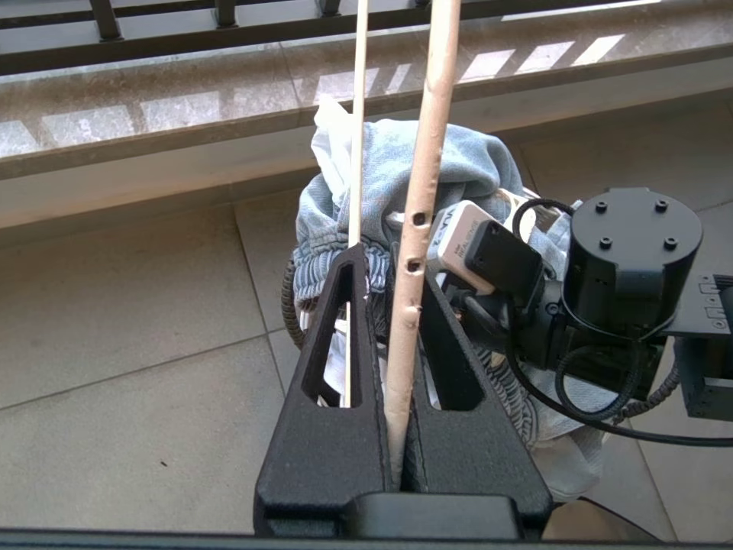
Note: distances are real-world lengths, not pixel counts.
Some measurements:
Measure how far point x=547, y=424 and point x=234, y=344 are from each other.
about 525 millimeters

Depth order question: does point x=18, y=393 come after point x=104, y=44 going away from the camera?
yes

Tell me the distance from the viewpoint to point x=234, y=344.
about 817 millimeters

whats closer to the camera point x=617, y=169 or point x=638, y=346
point x=638, y=346

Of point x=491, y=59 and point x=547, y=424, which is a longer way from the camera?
point x=491, y=59

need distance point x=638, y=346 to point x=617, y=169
about 967 millimeters

